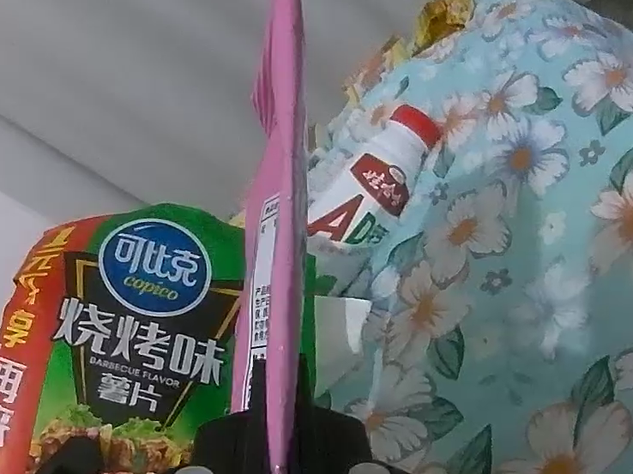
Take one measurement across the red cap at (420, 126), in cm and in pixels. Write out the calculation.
Real size: about 3.7 cm
Opposite edges: (396, 109), (438, 139)
Size in the image = sqrt((438 - 396)^2 + (139 - 109)^2) = 52 px
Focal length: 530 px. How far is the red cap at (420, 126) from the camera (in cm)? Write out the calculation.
Depth = focal length * real size / size in the image = 530 * 3.7 / 52 = 37.7 cm
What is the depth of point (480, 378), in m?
0.230
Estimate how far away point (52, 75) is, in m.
1.173
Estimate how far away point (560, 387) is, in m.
0.191
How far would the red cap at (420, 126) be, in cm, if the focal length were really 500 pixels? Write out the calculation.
Depth = focal length * real size / size in the image = 500 * 3.7 / 52 = 35.6 cm
